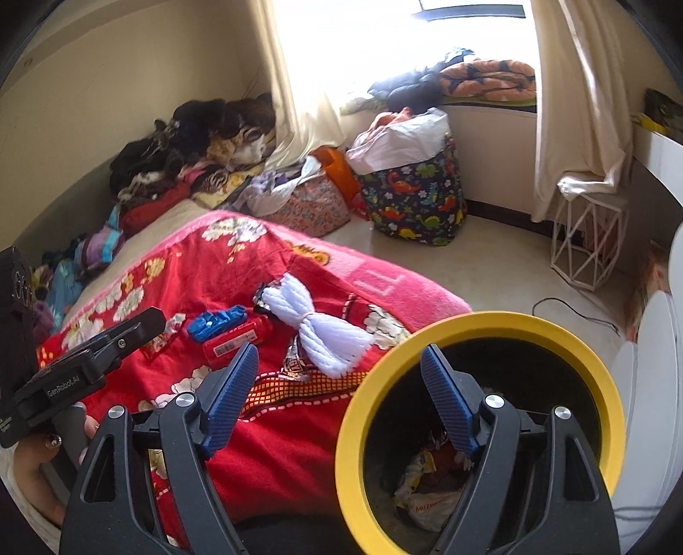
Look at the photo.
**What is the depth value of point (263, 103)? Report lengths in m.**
1.622

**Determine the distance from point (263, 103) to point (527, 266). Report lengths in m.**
2.042

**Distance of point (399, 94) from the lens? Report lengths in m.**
1.132

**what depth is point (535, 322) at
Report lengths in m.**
0.216

